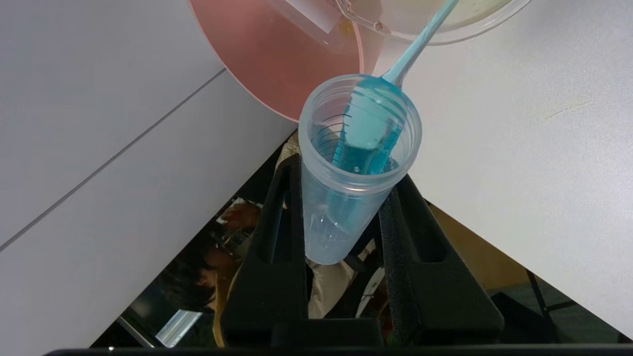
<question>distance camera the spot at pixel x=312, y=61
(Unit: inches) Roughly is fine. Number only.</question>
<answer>11</answer>
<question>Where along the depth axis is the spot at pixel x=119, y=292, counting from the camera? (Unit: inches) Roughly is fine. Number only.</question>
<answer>20</answer>
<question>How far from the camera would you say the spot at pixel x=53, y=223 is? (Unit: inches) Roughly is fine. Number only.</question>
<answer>13</answer>
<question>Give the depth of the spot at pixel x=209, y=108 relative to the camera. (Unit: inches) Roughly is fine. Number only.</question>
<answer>17</answer>
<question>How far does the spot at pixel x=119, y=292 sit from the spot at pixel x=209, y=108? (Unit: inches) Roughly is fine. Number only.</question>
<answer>13</answer>
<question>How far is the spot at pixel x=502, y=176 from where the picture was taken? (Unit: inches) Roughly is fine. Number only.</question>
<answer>11</answer>
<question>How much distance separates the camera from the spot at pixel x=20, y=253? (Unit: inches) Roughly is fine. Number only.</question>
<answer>12</answer>
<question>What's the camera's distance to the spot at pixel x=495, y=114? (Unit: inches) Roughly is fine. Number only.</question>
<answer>9</answer>
